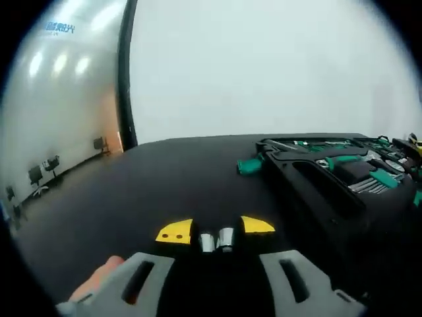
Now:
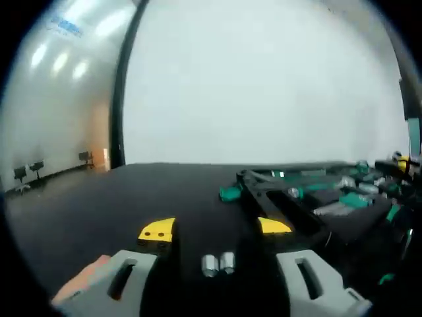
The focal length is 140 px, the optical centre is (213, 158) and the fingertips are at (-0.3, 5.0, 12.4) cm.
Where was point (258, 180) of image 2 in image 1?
[281, 149]
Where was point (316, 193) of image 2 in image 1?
[346, 165]
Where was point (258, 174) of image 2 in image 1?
[280, 143]
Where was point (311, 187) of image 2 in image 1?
[340, 158]
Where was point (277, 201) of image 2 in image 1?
[306, 173]
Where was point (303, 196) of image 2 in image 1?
[334, 168]
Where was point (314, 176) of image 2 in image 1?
[340, 147]
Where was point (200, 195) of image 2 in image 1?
[215, 167]
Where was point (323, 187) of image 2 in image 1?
[352, 159]
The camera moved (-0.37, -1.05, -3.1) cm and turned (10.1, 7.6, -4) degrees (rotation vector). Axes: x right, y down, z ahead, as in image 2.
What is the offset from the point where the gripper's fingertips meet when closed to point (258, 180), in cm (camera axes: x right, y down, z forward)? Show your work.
In image 1: (281, 149)
Lens distortion: small
Corrected for the turn = (281, 149) rotated by (-10.1, -7.6, 4) degrees = (259, 178)
Disparity in y = 178 - 180 = -2 px, too small to triangulate
Depth ≈ 18.9 cm
Right of the camera ≈ 6.4 cm
Down from the camera ≈ 3.1 cm
From the fingertips = (right, down, depth) - fingertips = (6.4, 3.1, 18.9) - (-0.3, 5.0, 12.4) = (6.7, -1.9, 6.5) cm
Between the fingers? no
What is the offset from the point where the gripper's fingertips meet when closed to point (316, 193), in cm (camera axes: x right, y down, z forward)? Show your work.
In image 1: (346, 165)
Lens distortion: too large to triangulate
Depth ≈ 16.3 cm
Right of the camera ≈ 15.4 cm
Down from the camera ≈ 5.3 cm
From the fingertips = (right, down, depth) - fingertips = (15.4, 5.3, 16.3) - (-0.3, 5.0, 12.4) = (15.7, 0.3, 3.9) cm
Between the fingers? no
